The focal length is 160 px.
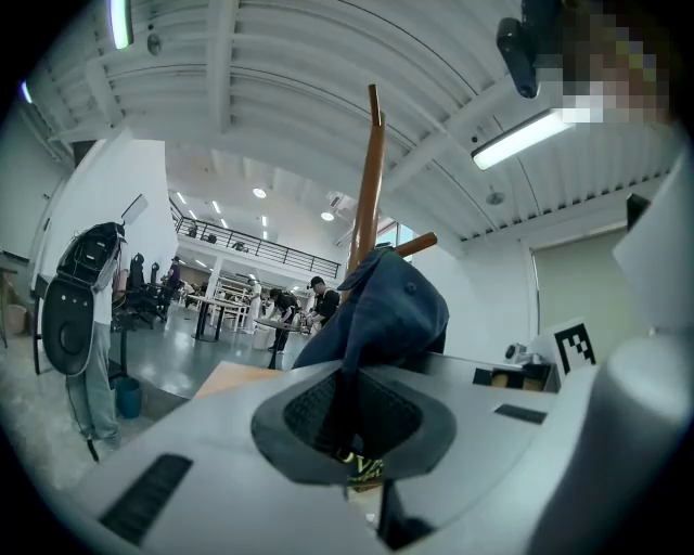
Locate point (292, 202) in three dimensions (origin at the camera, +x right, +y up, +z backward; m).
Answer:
(-2.367, 3.307, -6.522)

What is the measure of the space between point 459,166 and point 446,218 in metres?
0.93

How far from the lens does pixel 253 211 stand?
5.97 meters

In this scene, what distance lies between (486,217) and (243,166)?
7367mm

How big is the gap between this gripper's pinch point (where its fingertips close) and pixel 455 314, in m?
3.24

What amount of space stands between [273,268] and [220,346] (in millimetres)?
4422

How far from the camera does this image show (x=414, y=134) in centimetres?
116.4

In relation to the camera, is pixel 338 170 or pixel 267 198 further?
pixel 267 198

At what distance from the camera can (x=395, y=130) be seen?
1.17 metres

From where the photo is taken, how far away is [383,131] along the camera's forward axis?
0.26 metres

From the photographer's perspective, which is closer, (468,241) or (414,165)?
(414,165)

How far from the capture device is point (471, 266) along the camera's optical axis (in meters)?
2.48

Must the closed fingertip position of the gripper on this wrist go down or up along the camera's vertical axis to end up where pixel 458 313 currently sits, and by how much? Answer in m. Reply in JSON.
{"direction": "down", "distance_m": 0.585}

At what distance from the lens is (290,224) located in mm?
6714

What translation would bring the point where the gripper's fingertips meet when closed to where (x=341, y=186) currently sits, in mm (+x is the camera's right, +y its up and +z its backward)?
(-74, 1074, -1575)

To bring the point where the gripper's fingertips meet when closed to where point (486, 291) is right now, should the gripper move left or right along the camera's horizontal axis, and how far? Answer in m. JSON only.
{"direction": "right", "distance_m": 2.255}

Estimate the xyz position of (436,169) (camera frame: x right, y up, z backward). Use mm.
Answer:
(972, 1185, -1459)

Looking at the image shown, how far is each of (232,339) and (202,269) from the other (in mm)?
5361

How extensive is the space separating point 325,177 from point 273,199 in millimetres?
5818

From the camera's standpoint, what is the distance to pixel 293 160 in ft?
4.78

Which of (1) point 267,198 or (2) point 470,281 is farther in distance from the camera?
(1) point 267,198

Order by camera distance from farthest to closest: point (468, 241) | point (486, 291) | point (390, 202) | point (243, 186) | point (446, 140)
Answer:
1. point (243, 186)
2. point (468, 241)
3. point (486, 291)
4. point (390, 202)
5. point (446, 140)

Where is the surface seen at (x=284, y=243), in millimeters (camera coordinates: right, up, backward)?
(-2720, 1533, -6811)

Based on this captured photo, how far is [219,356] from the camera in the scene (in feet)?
6.83

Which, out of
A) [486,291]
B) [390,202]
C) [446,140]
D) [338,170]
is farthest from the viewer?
[486,291]

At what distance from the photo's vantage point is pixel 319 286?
254.5 cm

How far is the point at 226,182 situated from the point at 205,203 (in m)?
1.21
